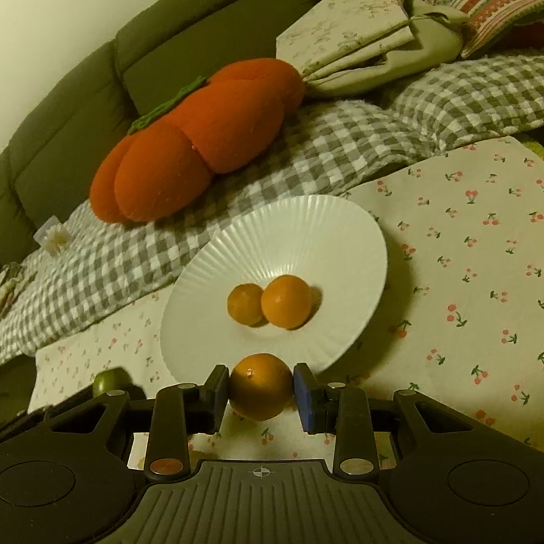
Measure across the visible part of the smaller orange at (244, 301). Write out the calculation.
True size ≈ 3.6 cm
Opposite edges: (244, 284), (245, 325)
Apparent size = √((245 − 244)² + (325 − 284)²) = 41 px
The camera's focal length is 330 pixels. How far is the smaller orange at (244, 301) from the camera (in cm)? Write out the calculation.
Distance = focal length × true size / apparent size = 330 × 3.6 / 41 = 29.0 cm
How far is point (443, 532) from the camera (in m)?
0.04
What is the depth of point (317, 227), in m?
0.29
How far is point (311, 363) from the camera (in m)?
0.20
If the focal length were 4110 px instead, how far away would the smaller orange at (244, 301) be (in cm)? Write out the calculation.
Distance = focal length × true size / apparent size = 4110 × 3.6 / 41 = 360.9 cm
